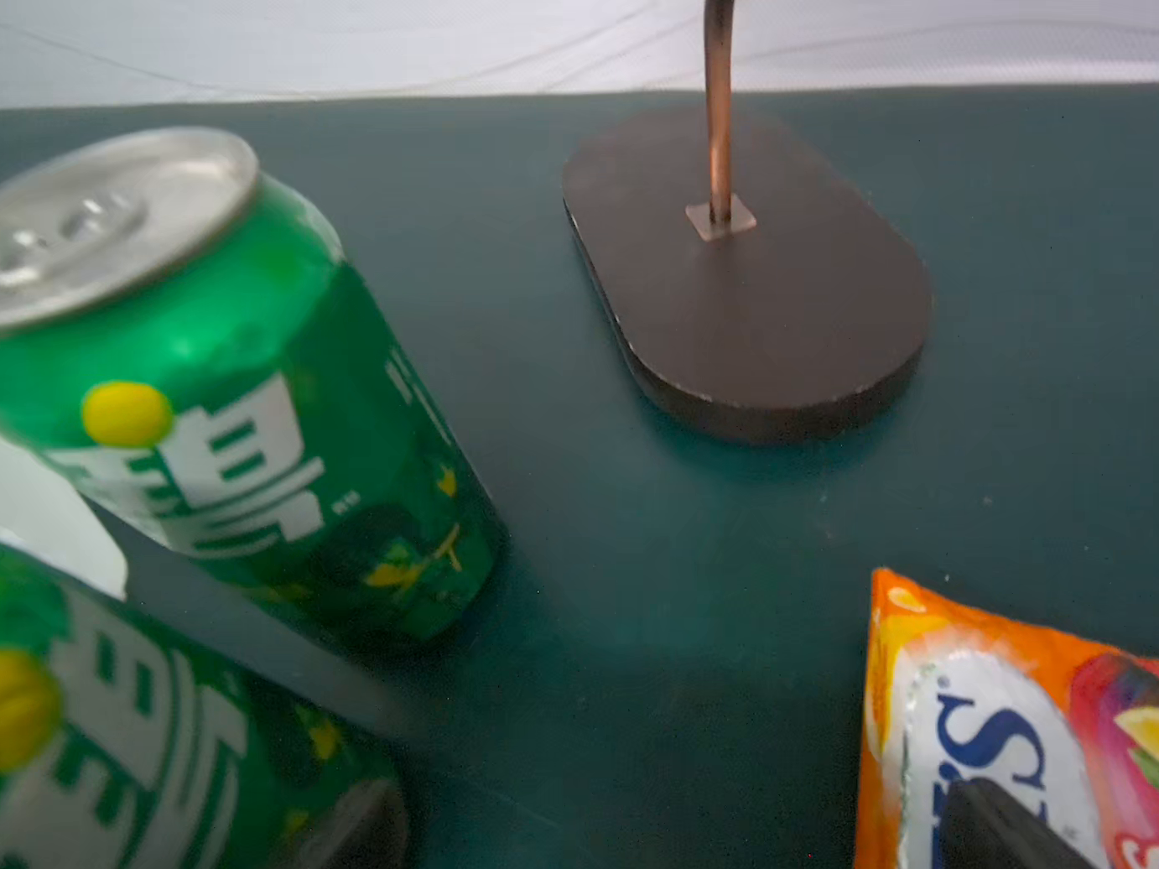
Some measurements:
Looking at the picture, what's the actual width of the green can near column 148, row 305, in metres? 0.064 m
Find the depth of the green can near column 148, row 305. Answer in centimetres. 9.4 cm
